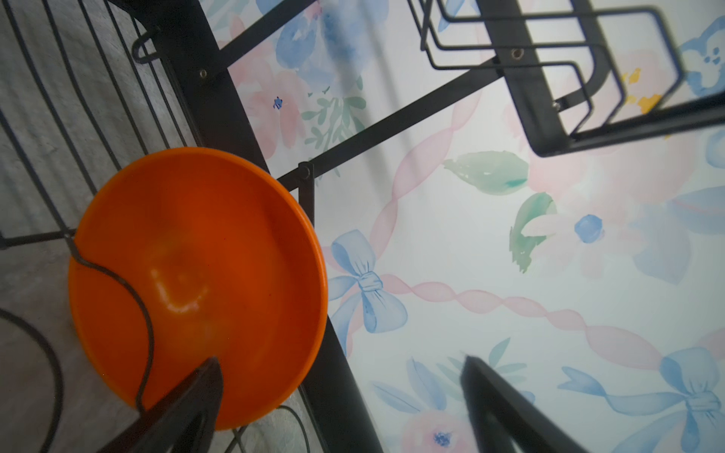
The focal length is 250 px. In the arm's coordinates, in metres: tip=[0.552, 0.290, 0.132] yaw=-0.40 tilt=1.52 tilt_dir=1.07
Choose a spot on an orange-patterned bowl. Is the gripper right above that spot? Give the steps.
Orange-patterned bowl: at (192, 224)
Going straight down, the gripper lands at: (229, 404)
Gap right in the image ≈ -0.057 m
Gap up in the image ≈ 0.050 m
Image right, in the arm's axes = (cos(yaw), sin(yaw)) = (cos(-0.40), sin(-0.40)) = (0.921, -0.389)
Image up, in the arm's axes = (-sin(yaw), cos(yaw)) = (0.389, 0.921)
Move = gap right × image right + gap up × image up = -0.057 × (0.921, -0.389) + 0.050 × (0.389, 0.921) = (-0.033, 0.068) m
New position = tip + move = (0.552, 0.290) + (-0.033, 0.068) = (0.519, 0.358) m
Length of the move = √((-0.033)² + 0.068²) = 0.076 m
Lined up (within 0.02 m)? 0.076 ≥ 0.02, so no
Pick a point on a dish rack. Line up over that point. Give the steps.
Dish rack: at (195, 63)
Going straight down, the gripper lands at: (229, 404)
Gap right in the image ≈ -0.125 m
Gap up in the image ≈ 0.173 m
Image right, in the arm's axes = (cos(yaw), sin(yaw)) = (cos(-0.40), sin(-0.40)) = (0.921, -0.389)
Image up, in the arm's axes = (-sin(yaw), cos(yaw)) = (0.389, 0.921)
Move = gap right × image right + gap up × image up = -0.125 × (0.921, -0.389) + 0.173 × (0.389, 0.921) = (-0.048, 0.208) m
New position = tip + move = (0.552, 0.290) + (-0.048, 0.208) = (0.504, 0.498) m
Length of the move = √((-0.048)² + 0.208²) = 0.213 m
Lined up already (within 0.02 m)? 0.213 ≥ 0.02, so no
